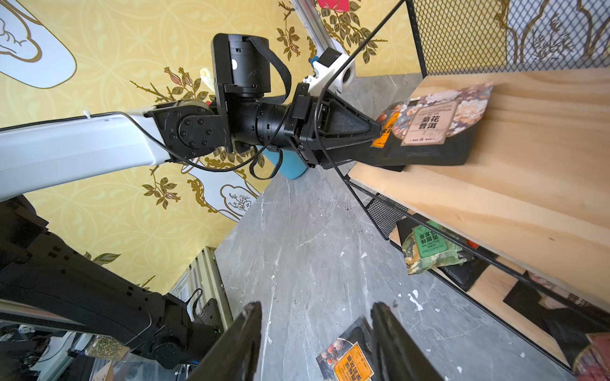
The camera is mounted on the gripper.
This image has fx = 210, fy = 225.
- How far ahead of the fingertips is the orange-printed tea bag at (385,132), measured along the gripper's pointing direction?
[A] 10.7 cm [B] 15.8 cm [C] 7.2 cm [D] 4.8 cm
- B
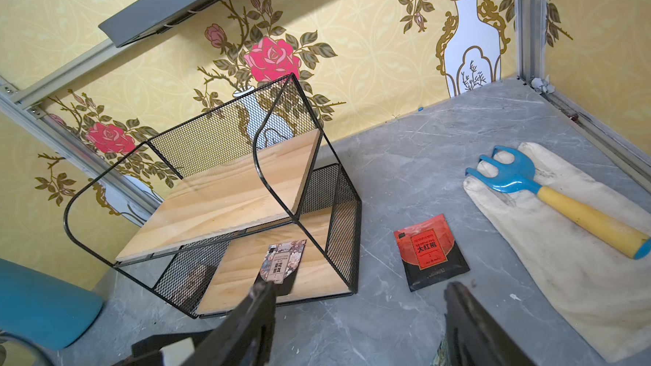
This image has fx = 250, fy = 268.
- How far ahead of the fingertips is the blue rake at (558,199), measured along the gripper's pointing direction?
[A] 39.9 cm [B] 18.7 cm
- B
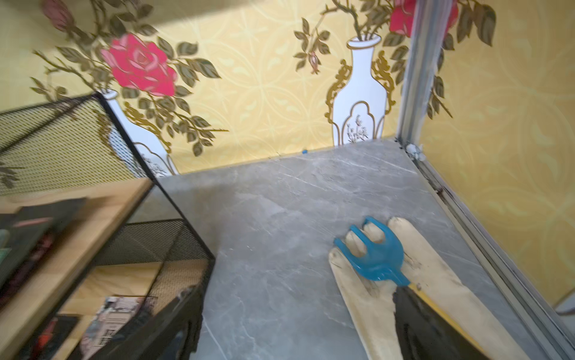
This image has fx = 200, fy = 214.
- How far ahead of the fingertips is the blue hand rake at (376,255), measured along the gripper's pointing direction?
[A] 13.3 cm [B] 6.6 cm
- A
